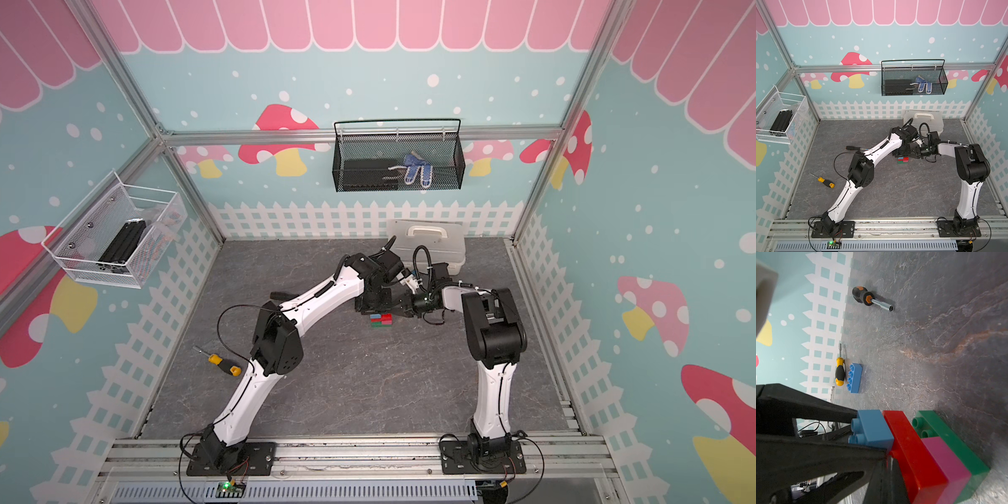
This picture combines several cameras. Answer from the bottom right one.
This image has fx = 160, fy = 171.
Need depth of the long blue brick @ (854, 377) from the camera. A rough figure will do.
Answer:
15 in
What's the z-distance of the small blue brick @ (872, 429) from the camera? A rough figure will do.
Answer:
4 in
